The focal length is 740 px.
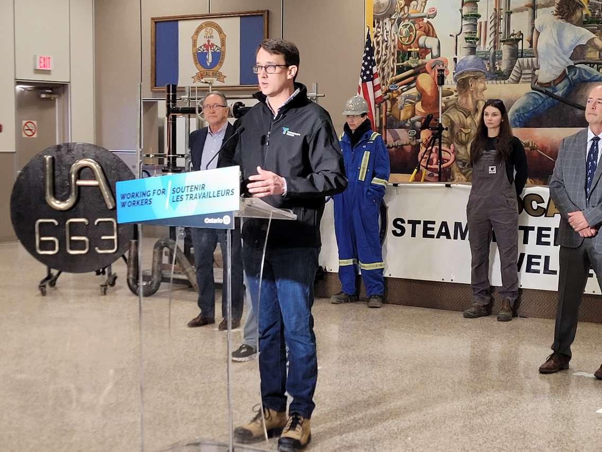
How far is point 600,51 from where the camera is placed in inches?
325

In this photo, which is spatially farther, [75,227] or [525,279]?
[525,279]

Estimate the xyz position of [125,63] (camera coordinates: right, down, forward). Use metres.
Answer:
(-2.57, -2.38, 10.93)

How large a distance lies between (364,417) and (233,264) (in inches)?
46.9

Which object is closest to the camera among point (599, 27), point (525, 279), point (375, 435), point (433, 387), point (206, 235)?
point (206, 235)

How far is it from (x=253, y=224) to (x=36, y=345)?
8.49 feet

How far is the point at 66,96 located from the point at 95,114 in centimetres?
51

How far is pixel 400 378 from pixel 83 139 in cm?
849

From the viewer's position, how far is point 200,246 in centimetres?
247

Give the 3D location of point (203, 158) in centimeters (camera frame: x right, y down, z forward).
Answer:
(-69, -47, 521)

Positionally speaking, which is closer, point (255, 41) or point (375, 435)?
point (375, 435)

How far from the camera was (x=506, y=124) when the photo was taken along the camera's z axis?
213 inches

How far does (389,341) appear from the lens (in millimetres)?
4738

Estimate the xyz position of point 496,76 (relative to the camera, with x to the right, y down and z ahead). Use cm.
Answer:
(230, -175, 873)

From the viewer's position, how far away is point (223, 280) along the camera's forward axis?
2.36 m

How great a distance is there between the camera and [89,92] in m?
11.1

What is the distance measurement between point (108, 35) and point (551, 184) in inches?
334

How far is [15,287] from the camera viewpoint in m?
6.58

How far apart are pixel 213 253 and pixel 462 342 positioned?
2.73m

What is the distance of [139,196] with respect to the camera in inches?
87.0

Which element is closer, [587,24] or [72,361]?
[72,361]

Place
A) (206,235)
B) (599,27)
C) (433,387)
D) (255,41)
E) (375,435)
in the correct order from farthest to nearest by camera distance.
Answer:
(255,41), (599,27), (433,387), (375,435), (206,235)

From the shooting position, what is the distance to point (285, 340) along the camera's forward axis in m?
2.88
